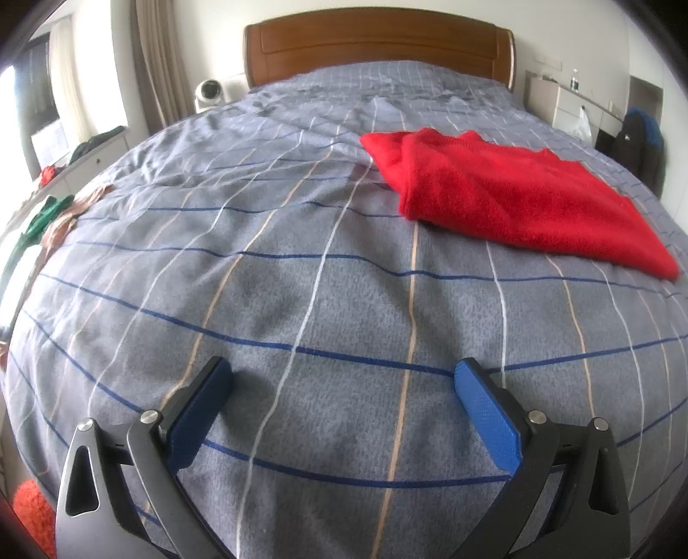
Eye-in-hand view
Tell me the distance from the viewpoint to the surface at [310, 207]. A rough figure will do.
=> 18 centimeters
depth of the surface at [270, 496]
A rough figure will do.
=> 7 centimeters
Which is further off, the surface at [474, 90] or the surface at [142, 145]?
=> the surface at [474, 90]
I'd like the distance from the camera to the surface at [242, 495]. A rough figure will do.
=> 7 centimeters
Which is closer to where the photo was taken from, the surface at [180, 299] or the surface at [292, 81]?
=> the surface at [180, 299]
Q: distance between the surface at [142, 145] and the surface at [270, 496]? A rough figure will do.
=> 74 centimeters
